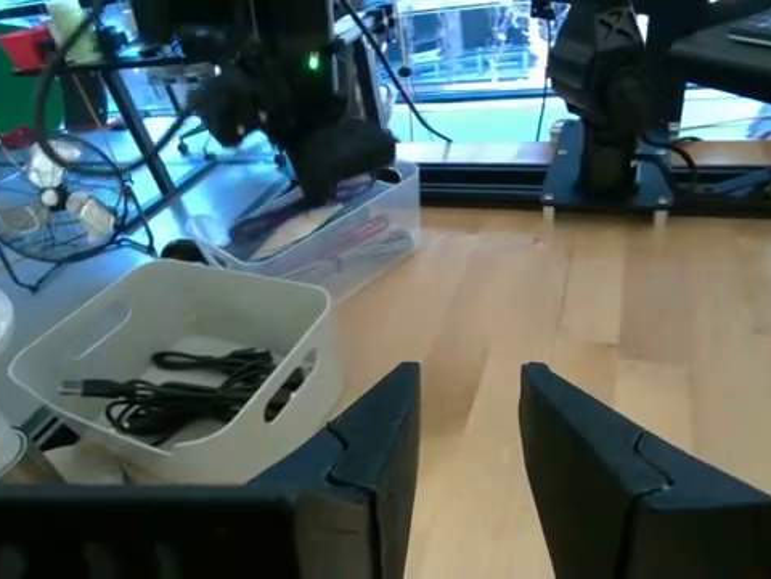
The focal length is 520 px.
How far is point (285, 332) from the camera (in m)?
0.411
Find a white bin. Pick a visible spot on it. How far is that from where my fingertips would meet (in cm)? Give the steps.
Where the fingertips would meet: pixel (467, 385), depth: about 11.0 cm
White bin: pixel (180, 306), depth: about 45.2 cm
Ahead = object depth - fingertip depth = 45.2 - 11.0 = 34.2 cm
Right of the fingertips: about -21.8 cm
Down from the fingertips: about -0.9 cm
Straight-line distance = sqrt(ahead^2 + right^2 + down^2) = sqrt(34.2^2 + (-21.8)^2 + (-0.9)^2) = 40.6 cm
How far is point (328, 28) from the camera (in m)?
0.370
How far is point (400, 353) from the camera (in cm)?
41.9
